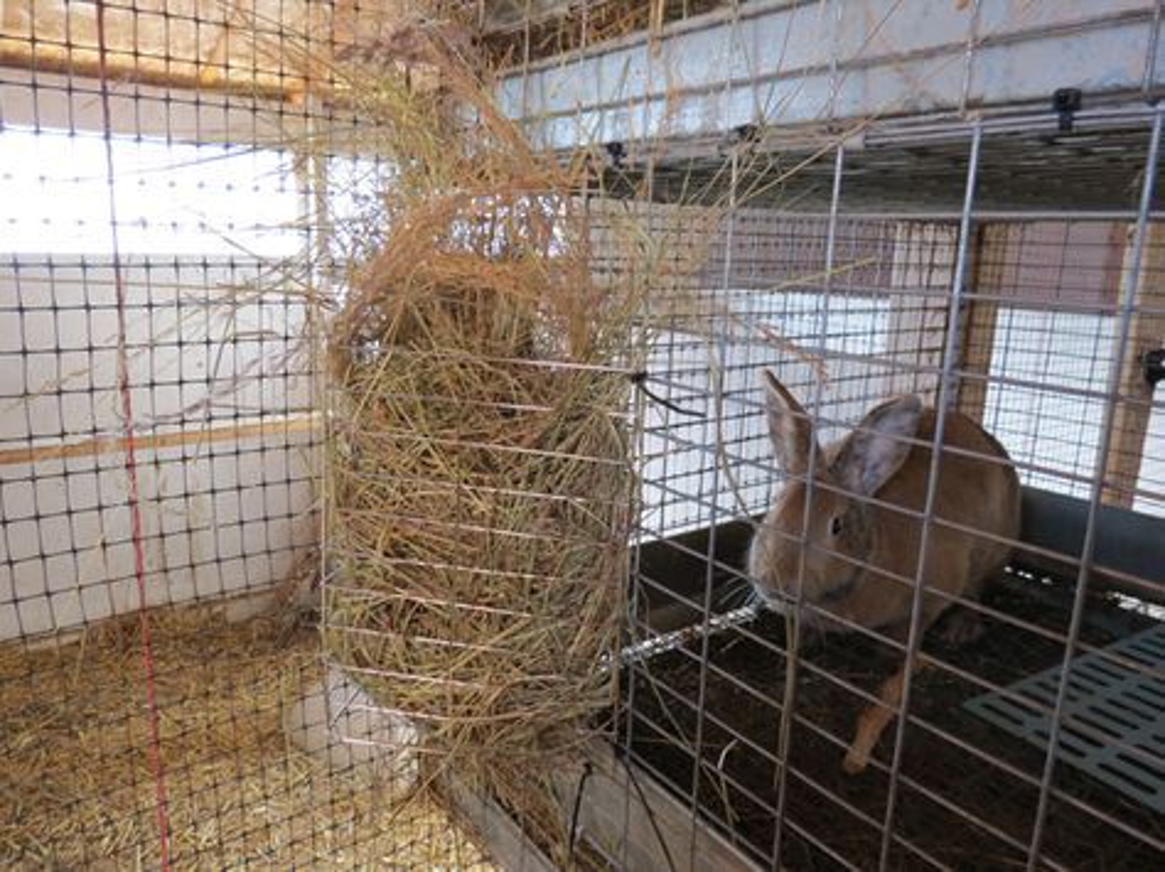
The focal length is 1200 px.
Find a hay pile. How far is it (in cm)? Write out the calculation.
Pixel: (480, 431)
Endpoints: (436, 40), (487, 762)
Size in the image = sqrt((487 - 436)**2 + (762 - 40)**2) = 724 px
Physical size ~ 42.8 cm
Distance from the camera = focal length * physical size / size in the image = 1200 * 42.8 / 724 = 70.9 cm
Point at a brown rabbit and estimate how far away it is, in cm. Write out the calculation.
Pixel: (876, 529)
Endpoints: (846, 770), (920, 401)
Size in the image = sqrt((920 - 846)**2 + (770 - 401)**2) = 376 px
Physical size ~ 32.2 cm
Distance from the camera = focal length * physical size / size in the image = 1200 * 32.2 / 376 = 102.8 cm
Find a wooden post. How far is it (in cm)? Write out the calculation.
Pixel: (981, 318)
Endpoints: (972, 418), (994, 224)
Size in the image = sqrt((994 - 972)**2 + (418 - 224)**2) = 195 px
Physical size ~ 24.9 cm
Distance from the camera = focal length * physical size / size in the image = 1200 * 24.9 / 195 = 153.2 cm
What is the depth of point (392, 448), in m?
0.709
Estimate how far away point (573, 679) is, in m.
0.733
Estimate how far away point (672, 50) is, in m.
0.813
